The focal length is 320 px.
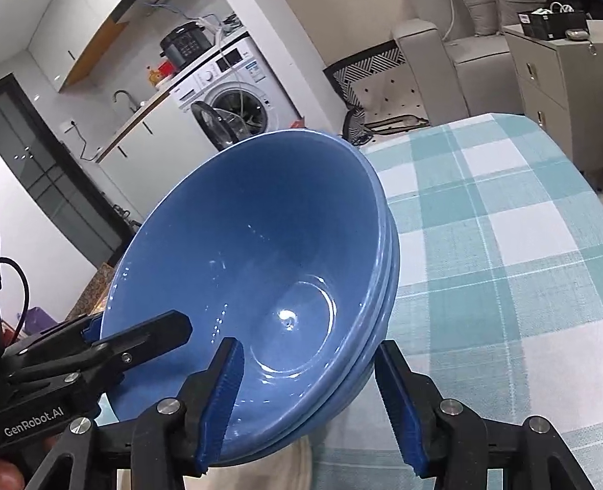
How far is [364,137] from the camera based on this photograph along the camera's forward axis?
173.6 cm

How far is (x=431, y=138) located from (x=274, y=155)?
0.369 metres

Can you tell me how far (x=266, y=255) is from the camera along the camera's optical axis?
209 millimetres

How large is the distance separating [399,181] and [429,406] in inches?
14.68

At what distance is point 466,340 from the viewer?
0.207 meters

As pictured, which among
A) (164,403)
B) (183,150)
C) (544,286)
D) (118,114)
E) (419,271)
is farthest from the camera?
(118,114)

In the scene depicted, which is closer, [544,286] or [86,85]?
[544,286]

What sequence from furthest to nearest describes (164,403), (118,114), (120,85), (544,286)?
1. (118,114)
2. (120,85)
3. (544,286)
4. (164,403)

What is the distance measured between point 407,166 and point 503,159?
141 millimetres

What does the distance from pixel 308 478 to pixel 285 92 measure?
1.731m

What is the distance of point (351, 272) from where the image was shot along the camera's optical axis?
0.546 feet

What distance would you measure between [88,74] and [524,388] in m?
3.464

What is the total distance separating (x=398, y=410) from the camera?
0.081 m

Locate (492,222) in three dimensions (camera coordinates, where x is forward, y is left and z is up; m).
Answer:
(0.273, -0.191, 0.026)

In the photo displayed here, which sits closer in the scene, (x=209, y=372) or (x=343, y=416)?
(x=209, y=372)

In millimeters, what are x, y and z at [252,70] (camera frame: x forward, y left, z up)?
(1464, 261, 930)

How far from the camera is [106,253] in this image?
7.682 ft

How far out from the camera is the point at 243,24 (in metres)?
1.331

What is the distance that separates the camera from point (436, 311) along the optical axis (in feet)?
0.789

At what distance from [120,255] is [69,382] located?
110.43 inches

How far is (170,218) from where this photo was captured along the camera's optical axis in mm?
198

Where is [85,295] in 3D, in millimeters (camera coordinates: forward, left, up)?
(1483, 1254, -263)

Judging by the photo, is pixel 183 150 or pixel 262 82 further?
pixel 183 150
